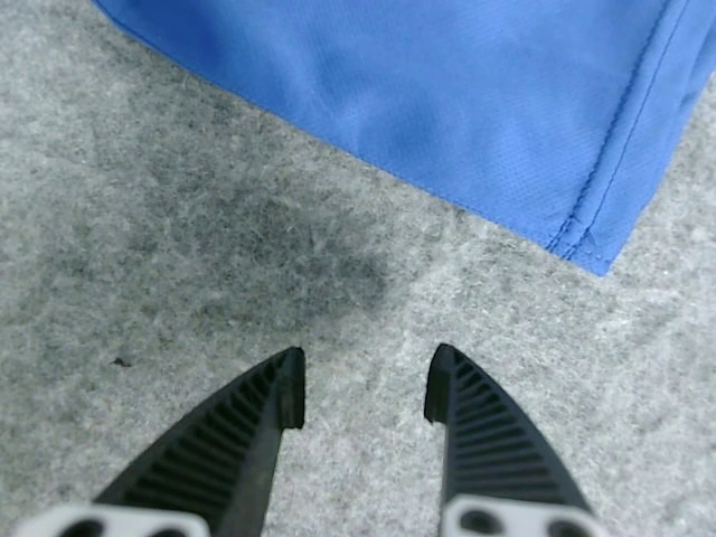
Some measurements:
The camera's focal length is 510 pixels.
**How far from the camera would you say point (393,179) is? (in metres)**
0.163 m.

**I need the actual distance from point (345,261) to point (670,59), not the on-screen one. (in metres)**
0.121 m.

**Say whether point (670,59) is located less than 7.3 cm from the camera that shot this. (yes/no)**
No.

